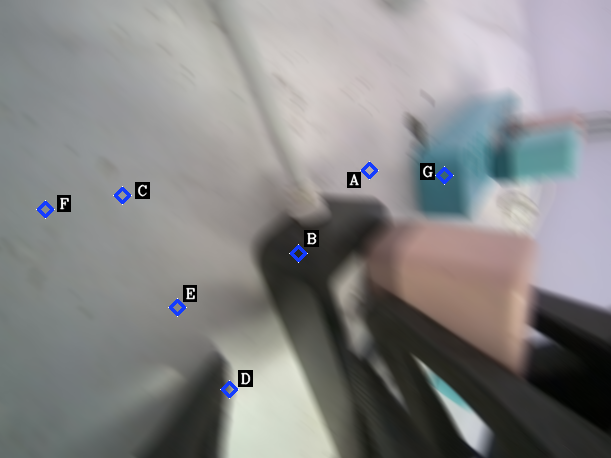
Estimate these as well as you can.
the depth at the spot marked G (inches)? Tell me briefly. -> 7.1 inches.
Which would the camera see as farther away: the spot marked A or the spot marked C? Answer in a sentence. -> The more distant is the spot marked A.
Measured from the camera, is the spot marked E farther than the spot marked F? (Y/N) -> Y
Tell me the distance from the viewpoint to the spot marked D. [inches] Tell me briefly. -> Looks like 3.9 inches.
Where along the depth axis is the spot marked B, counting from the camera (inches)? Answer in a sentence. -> I'd estimate 3.4 inches.
